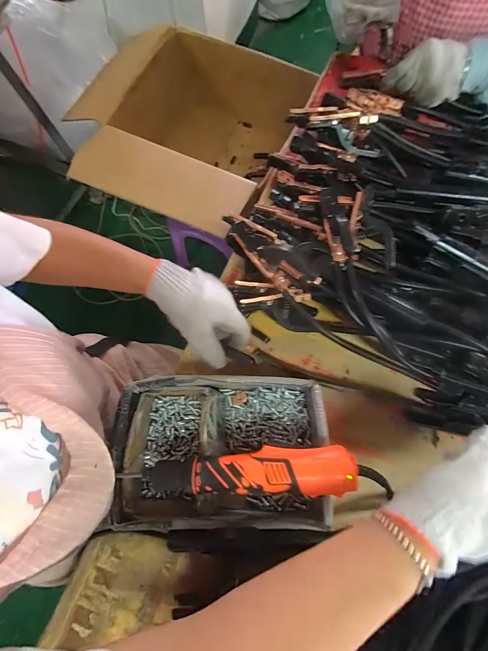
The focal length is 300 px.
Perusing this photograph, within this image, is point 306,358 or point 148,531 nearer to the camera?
point 148,531

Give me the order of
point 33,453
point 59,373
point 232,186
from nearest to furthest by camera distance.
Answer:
point 33,453 < point 59,373 < point 232,186

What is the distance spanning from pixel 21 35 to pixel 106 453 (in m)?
1.594

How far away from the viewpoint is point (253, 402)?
415 millimetres

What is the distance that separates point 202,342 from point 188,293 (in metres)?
0.059

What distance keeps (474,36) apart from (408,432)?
0.637 meters

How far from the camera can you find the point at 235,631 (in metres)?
0.222

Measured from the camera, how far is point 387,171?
44.5 cm

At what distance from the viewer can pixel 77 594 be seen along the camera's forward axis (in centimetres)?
37.3

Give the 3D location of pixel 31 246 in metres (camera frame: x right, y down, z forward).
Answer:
(-0.221, -0.082, 0.308)

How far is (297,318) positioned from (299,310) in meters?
0.011

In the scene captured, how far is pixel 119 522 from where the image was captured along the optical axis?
0.337 m

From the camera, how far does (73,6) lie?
49.67 inches

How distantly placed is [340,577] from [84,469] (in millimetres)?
236

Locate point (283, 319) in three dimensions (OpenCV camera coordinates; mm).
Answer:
(52, -8, 390)

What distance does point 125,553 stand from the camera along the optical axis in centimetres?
38.5

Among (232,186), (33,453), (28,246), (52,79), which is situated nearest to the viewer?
(33,453)

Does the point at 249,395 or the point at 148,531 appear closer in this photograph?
the point at 148,531

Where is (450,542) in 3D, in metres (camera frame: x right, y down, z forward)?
(0.152, 0.160, 0.218)

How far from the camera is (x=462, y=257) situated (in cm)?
37.8

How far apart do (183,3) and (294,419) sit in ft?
4.743

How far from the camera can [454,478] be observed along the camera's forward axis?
24.4 cm
